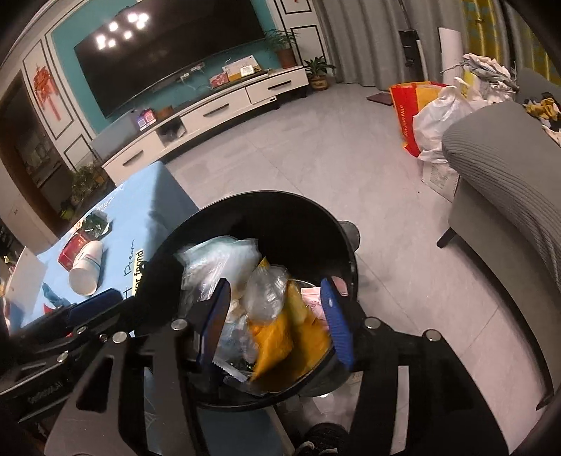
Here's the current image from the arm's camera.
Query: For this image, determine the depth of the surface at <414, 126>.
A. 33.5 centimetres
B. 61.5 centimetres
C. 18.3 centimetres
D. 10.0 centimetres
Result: B
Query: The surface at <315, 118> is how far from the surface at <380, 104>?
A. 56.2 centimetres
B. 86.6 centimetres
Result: A
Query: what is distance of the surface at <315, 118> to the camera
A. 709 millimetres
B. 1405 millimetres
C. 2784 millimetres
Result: B
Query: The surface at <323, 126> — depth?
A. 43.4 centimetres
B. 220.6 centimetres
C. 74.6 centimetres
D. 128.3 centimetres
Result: D
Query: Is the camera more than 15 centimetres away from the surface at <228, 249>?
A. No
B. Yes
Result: B
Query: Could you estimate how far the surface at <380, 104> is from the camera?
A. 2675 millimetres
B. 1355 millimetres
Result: B
